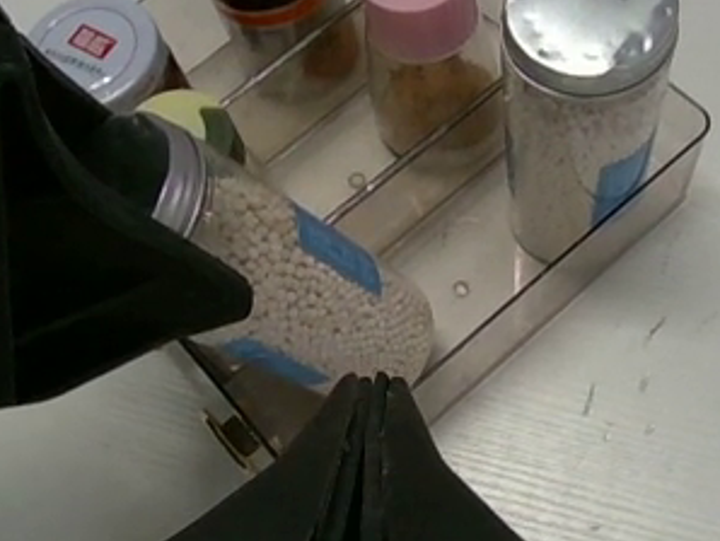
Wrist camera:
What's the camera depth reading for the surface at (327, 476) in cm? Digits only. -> 10.0
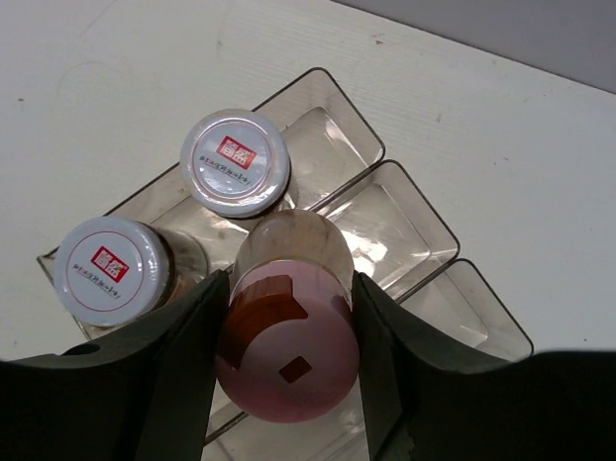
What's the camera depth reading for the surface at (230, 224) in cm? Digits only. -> 31.2
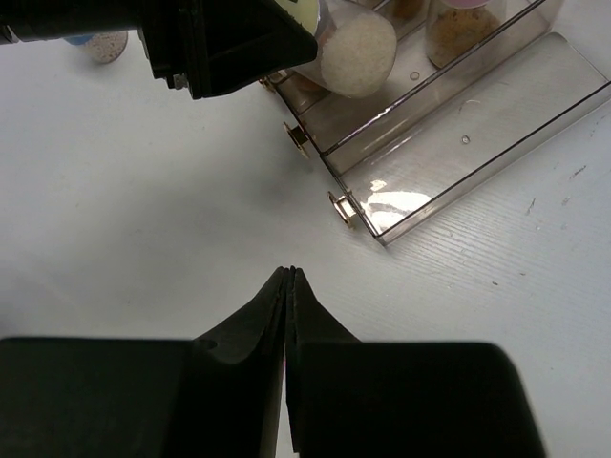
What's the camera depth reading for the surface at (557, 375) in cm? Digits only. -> 28.0
